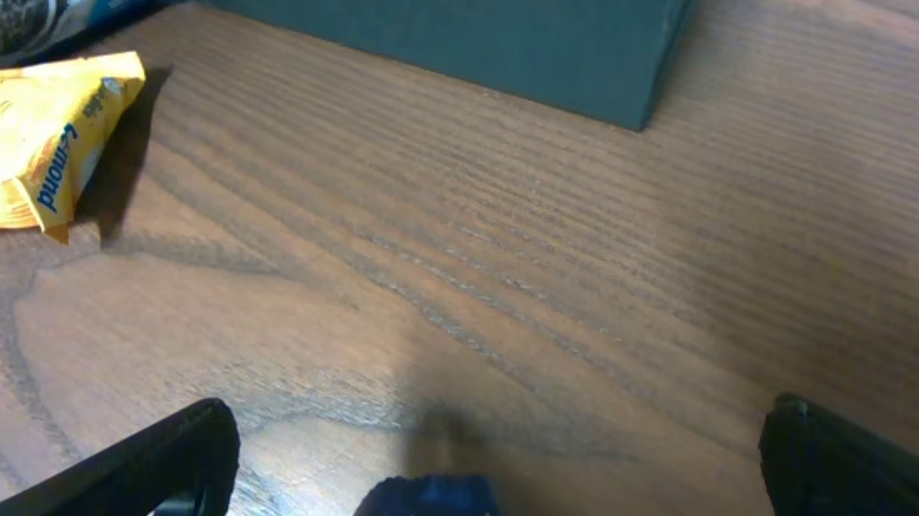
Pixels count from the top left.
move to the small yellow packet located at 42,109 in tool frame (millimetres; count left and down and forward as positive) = [148, -37, 105]
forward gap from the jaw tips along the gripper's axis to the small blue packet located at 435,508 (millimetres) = 11
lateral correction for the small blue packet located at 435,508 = left
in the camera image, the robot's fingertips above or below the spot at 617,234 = below
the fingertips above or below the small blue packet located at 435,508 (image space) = above
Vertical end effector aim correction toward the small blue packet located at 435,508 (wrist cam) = down
